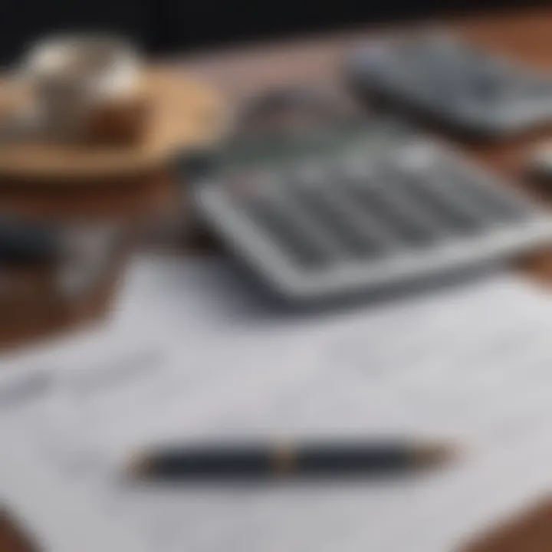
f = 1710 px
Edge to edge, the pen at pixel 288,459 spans 0.013 m.
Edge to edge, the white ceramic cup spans 0.073 m.
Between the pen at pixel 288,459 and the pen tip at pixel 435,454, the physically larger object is the pen.
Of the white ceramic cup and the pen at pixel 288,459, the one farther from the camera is the white ceramic cup.
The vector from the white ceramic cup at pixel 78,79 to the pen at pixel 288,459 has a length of 0.428 m.
